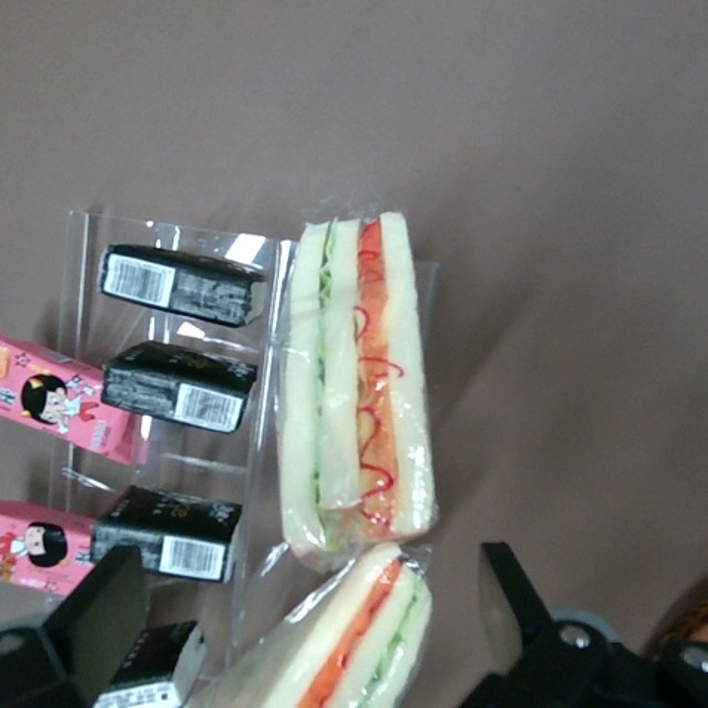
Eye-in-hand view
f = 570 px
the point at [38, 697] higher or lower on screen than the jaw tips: lower
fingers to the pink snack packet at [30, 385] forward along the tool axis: 21.5 cm
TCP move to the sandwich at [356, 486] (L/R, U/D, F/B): right 1.1 cm, up 0.6 cm, forward 3.1 cm
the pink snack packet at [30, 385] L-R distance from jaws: left 20.0 cm
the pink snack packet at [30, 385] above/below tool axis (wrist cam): up 0.5 cm
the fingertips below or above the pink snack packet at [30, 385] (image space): below
